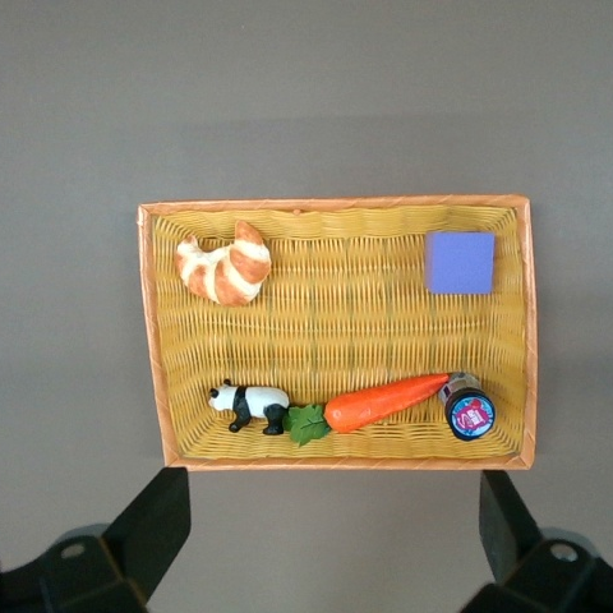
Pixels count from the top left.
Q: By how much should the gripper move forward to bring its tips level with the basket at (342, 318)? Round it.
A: Around 40 cm forward.
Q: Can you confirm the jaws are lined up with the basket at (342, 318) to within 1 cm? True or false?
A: False.
